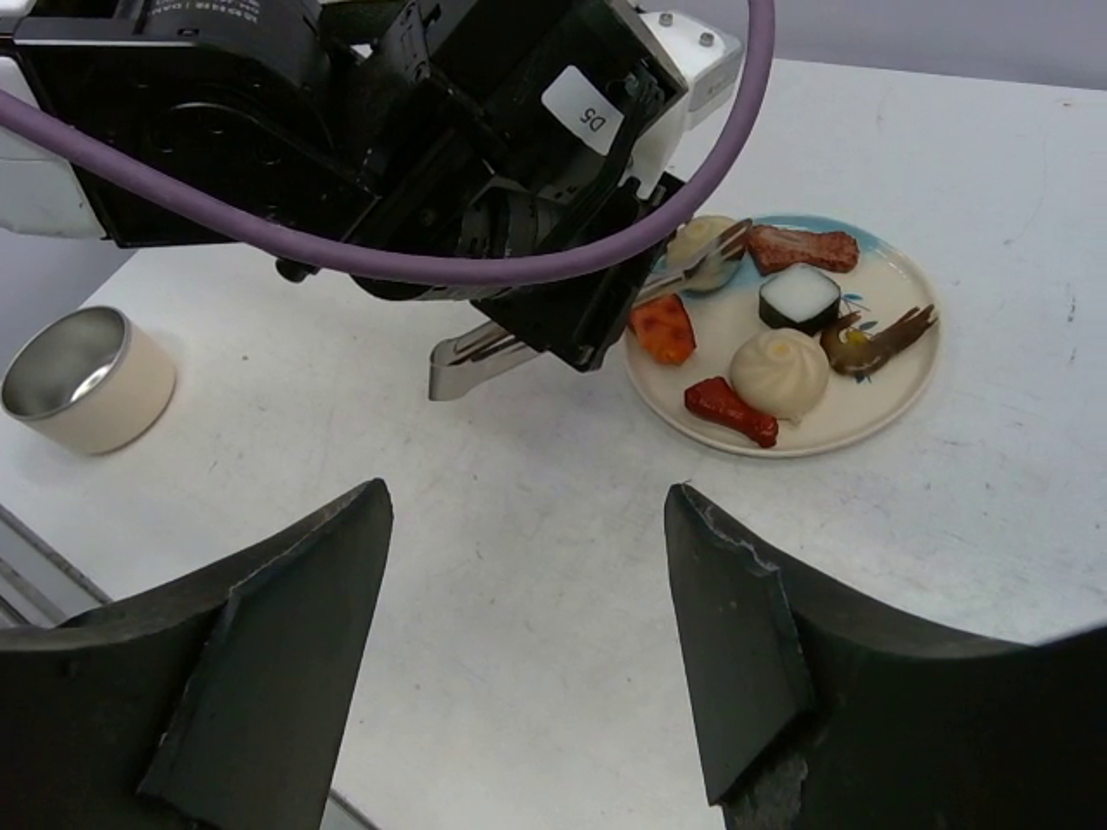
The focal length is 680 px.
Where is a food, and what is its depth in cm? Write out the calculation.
Location: (782, 370)
Edges: (739, 351), (824, 393)
Span in the image = sqrt((824 - 739)**2 + (393 - 351)**2) = 95 px
Actual span ~ 5.7 cm
Distance = focal length * actual span / span in the image = 680 * 5.7 / 95 = 40.8 cm
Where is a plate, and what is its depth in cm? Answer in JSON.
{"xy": [886, 284], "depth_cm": 46.9}
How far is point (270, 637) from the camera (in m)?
0.089
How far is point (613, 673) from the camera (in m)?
0.379
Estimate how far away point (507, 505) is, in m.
0.452
